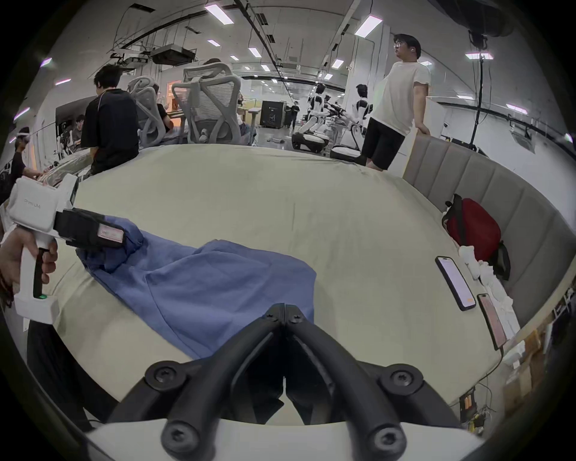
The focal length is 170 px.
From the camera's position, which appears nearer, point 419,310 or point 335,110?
point 419,310

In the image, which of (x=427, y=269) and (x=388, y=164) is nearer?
(x=427, y=269)

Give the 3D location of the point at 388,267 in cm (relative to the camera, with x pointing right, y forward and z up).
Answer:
(19.7, 29.2, -7.1)

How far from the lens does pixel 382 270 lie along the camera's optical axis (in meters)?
0.284

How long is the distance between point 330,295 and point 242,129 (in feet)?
4.669

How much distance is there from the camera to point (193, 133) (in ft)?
3.408

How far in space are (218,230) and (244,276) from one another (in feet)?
0.563

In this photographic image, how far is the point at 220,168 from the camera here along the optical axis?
23.08 inches

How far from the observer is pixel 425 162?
716 mm

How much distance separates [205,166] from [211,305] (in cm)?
60.4

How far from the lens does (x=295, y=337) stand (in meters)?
0.072

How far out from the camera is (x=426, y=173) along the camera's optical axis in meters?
0.714

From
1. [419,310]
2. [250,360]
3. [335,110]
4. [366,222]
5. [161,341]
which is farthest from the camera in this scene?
[335,110]

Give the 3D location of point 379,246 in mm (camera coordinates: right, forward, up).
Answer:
(200, 341, -34)

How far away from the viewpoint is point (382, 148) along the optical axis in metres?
1.162

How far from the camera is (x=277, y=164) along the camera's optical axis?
0.691 meters

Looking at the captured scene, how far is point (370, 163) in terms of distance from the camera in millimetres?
1302

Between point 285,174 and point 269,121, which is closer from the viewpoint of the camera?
point 285,174

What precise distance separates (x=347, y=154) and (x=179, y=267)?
288.0cm

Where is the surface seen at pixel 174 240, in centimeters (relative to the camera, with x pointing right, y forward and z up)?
(-20.8, 26.8, -1.7)

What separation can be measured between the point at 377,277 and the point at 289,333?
25.0 centimetres

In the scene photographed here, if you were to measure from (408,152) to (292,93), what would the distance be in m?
5.836

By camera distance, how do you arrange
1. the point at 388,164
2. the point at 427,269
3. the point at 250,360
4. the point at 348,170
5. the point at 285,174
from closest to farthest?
1. the point at 250,360
2. the point at 427,269
3. the point at 285,174
4. the point at 348,170
5. the point at 388,164
